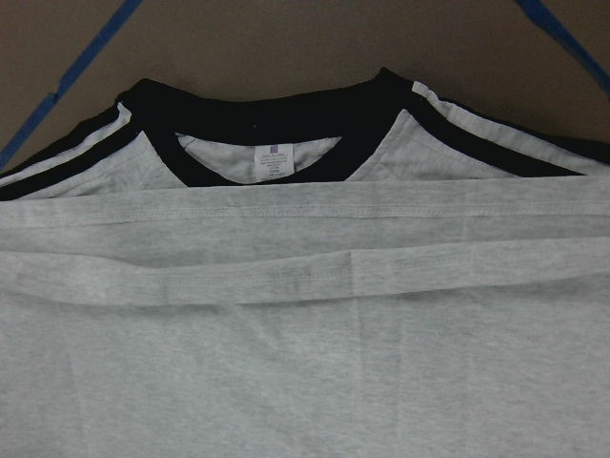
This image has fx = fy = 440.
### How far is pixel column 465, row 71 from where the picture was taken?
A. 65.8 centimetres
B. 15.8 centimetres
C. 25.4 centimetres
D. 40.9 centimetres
C

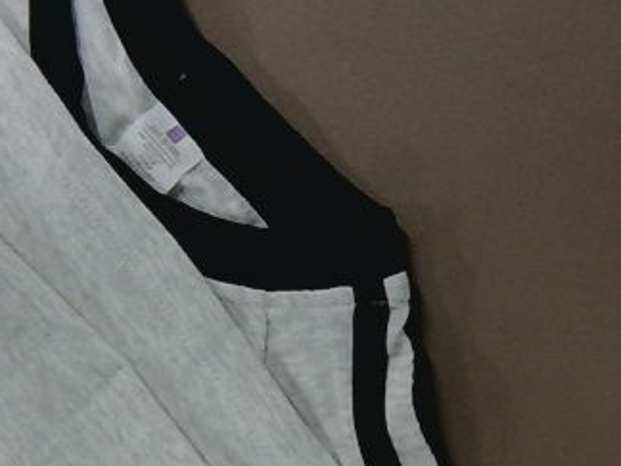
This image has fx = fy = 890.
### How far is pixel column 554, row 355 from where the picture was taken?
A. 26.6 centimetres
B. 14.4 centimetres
A

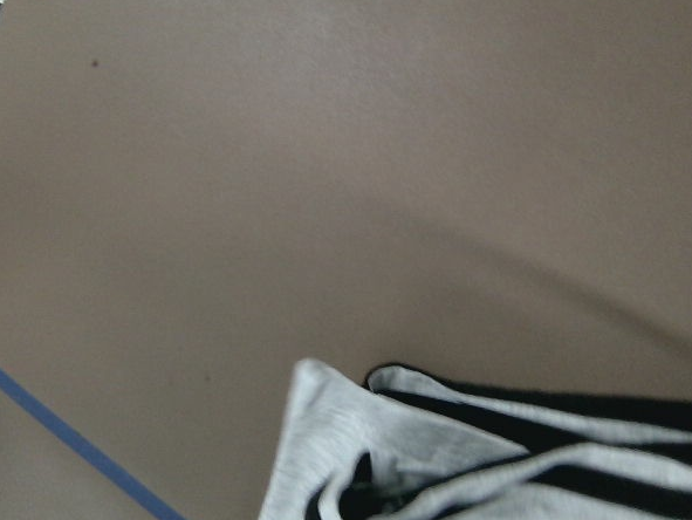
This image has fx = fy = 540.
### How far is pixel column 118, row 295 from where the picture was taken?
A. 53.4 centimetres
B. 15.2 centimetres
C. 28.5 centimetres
C

